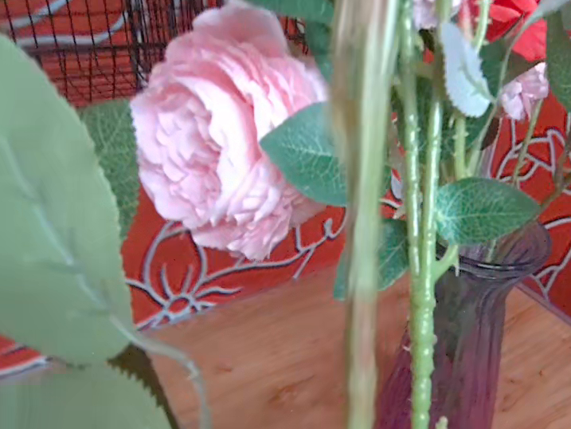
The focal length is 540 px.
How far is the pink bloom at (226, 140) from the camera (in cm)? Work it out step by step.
Actual span ≈ 6.6 cm
Edge pixels: (153, 202), (313, 67)
Apparent span = √((313 − 153)² + (202 − 67)²) = 209 px
Depth = focal length × actual span ÷ apparent span = 540 × 6.6 ÷ 209 = 17.1 cm
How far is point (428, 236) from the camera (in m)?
0.162
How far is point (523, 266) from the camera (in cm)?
38.3
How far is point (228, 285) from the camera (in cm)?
66.1
